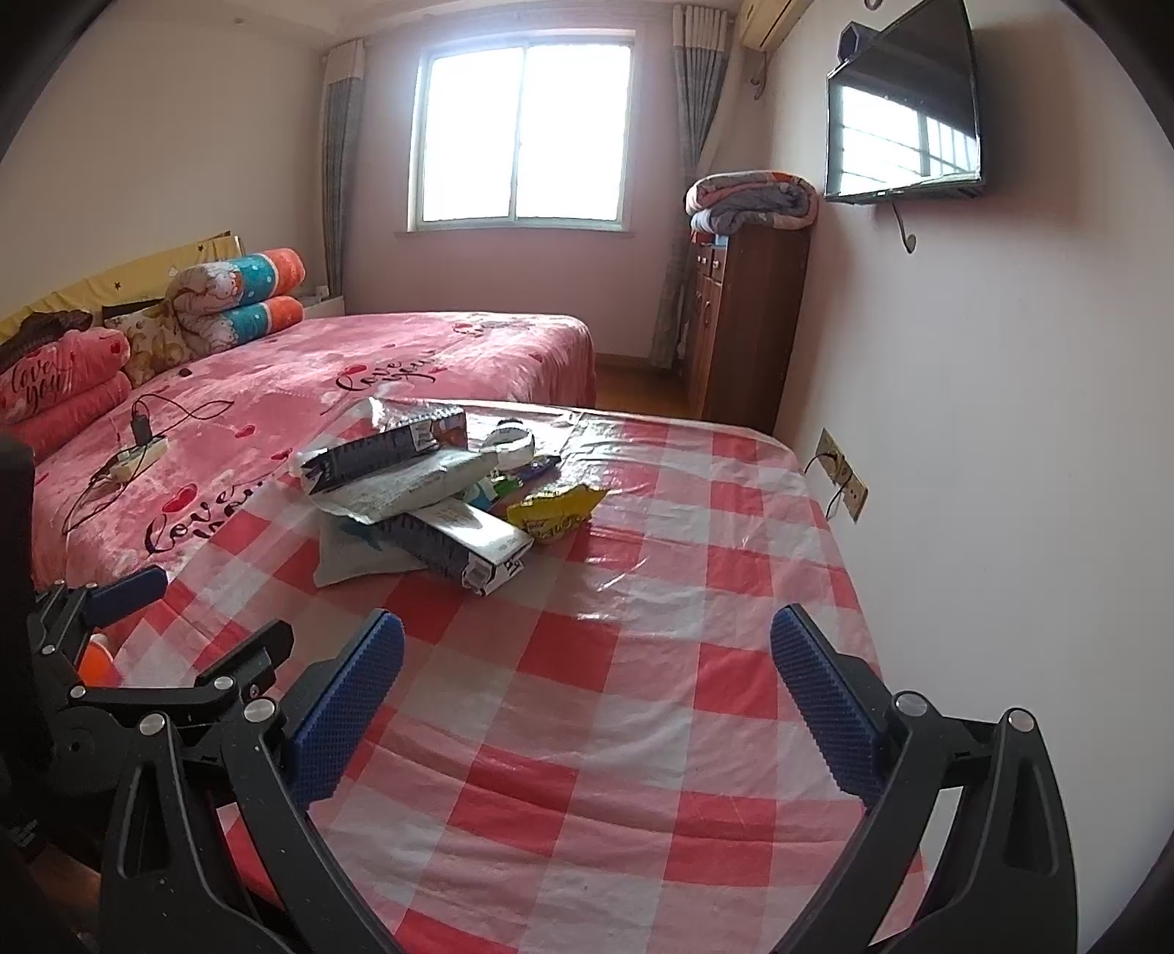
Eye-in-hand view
[request] Which of the red-and-white checked plastic sheet at (588, 759) and the small snack wrapper at (544, 514) is at the front, depth-wise?
[reply] red-and-white checked plastic sheet
[request] Okay, and how long is the small snack wrapper at (544, 514)? In mm, please. Leave out the unit.
[reply] 65
